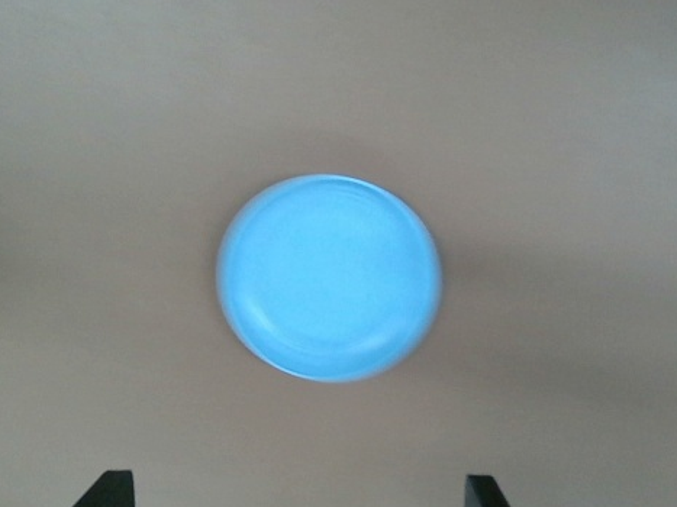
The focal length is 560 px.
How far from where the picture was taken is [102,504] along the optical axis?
12.7cm

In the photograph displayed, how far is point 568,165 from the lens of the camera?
0.520 meters

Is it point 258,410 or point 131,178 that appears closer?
point 131,178

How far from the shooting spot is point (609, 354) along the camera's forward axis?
56.3 cm

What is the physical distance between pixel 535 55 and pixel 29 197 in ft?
1.577

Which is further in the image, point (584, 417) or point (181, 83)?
point (584, 417)

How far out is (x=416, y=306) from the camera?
0.536 meters

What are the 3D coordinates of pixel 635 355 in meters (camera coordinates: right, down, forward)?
(0.303, 0.104, 0.563)

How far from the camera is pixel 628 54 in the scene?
0.498 m

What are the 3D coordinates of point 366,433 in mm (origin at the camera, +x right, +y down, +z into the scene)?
(29, 191, 585)

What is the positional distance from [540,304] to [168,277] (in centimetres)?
36.5

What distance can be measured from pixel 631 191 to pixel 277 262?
339mm

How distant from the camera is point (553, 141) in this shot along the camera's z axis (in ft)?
1.689

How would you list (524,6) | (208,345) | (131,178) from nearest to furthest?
(524,6), (131,178), (208,345)

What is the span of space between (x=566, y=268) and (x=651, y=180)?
111mm

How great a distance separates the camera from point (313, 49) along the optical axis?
49.8 centimetres

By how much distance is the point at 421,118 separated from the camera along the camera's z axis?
1.676ft

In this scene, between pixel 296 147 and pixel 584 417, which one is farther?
pixel 584 417

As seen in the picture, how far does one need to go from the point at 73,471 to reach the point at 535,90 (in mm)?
610

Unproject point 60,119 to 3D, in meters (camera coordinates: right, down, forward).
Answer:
(-0.252, -0.121, 0.513)

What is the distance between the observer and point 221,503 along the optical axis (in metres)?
0.606

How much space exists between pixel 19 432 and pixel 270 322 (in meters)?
0.304

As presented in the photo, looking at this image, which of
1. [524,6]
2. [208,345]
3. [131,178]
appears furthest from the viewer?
[208,345]
